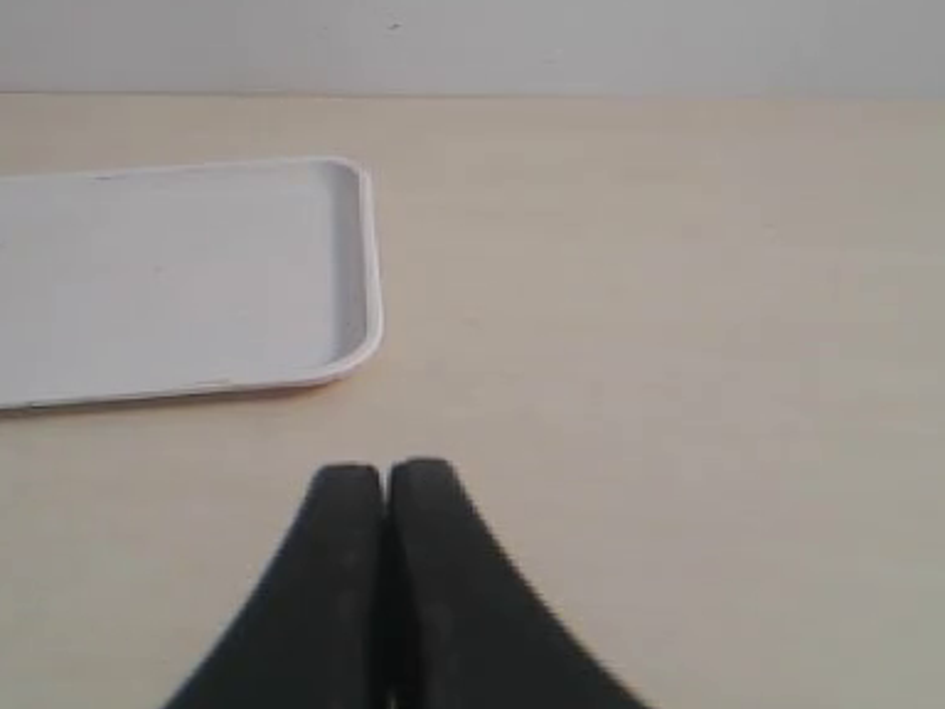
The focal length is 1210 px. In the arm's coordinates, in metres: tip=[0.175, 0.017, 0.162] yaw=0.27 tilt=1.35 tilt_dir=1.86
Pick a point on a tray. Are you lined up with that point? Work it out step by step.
Tray: pixel (75, 289)
Going straight down, the gripper lands: below the picture
Offset right in the picture ~ -0.137 m
Offset up in the picture ~ 0.357 m
Picture right, in the arm's axes = (cos(yaw), sin(yaw)) = (cos(0.27), sin(0.27)) = (0.964, 0.267)
Picture up, in the arm's axes = (-sin(yaw), cos(yaw)) = (-0.267, 0.964)
Move = offset right * picture right + offset up * picture up = -0.137 * (0.964, 0.267) + 0.357 * (-0.267, 0.964) = (-0.227, 0.308) m
Goal = tip + move = (0.175, 0.017) + (-0.227, 0.308) = (-0.052, 0.325) m
Distance to move = sqrt((-0.227)**2 + 0.308**2) = 0.383 m
Lined up (within 0.02 m)? 0.383 >= 0.02, so no
